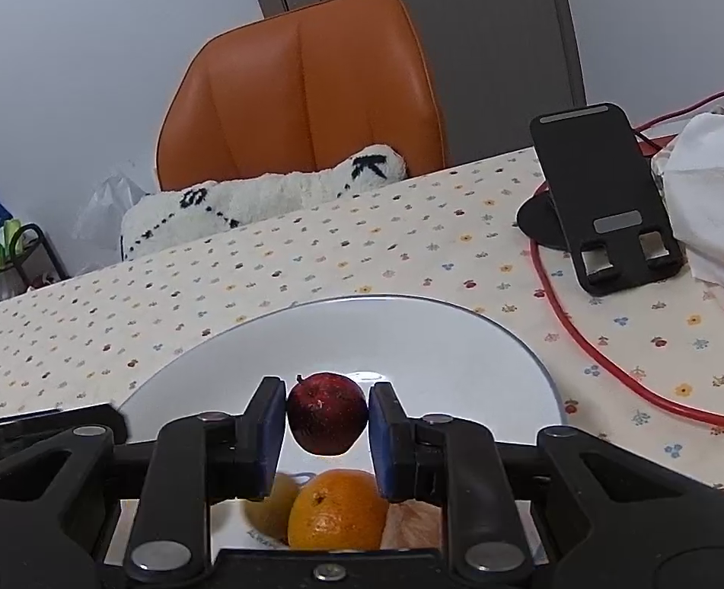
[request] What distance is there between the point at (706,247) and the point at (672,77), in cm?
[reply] 104.7cm
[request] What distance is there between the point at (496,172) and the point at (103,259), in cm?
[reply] 160.4cm
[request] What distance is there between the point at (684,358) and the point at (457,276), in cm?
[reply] 15.3cm
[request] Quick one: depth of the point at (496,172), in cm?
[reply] 45.3cm
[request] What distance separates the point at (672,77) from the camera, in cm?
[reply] 105.9cm
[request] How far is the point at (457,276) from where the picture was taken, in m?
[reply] 0.348m
